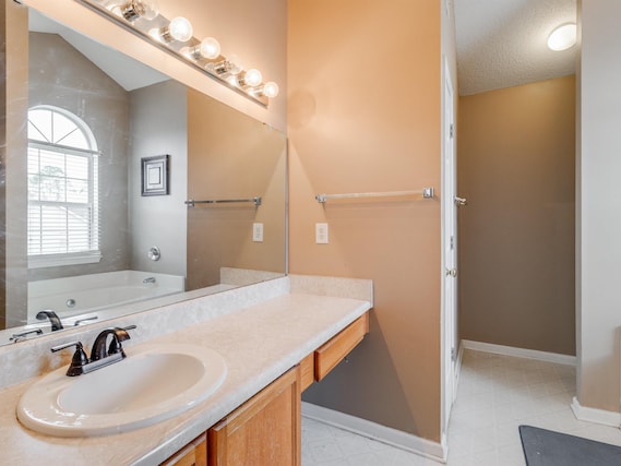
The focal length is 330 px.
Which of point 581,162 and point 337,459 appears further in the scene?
point 581,162

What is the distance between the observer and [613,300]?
6.63ft

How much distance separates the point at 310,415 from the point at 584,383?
171cm

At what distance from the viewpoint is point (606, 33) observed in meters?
2.03

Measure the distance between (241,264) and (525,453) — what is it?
1787 millimetres

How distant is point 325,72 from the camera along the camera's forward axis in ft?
6.37

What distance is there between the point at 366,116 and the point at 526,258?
218 centimetres

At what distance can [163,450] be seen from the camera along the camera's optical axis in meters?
0.61

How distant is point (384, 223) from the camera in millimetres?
1786

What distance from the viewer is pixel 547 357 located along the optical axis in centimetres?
293

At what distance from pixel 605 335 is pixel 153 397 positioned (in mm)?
2490

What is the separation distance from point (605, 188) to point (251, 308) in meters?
2.20

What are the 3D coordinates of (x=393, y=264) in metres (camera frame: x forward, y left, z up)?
(1.77, -0.44, -0.17)

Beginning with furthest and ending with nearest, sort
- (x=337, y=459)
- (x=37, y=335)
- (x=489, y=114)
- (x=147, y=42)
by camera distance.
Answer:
1. (x=489, y=114)
2. (x=337, y=459)
3. (x=147, y=42)
4. (x=37, y=335)

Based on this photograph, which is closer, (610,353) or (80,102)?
(80,102)

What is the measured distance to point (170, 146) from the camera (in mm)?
1336

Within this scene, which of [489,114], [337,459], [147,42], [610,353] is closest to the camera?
[147,42]

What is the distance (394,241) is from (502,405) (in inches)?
57.5

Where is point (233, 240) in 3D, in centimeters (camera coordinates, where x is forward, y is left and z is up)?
(170, 41, -4)

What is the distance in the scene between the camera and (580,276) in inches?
82.6

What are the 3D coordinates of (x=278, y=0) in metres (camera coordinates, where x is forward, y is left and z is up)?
(2.00, 0.20, 1.42)

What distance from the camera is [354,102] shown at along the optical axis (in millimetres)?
1866

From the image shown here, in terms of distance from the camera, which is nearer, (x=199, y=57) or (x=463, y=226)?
(x=199, y=57)
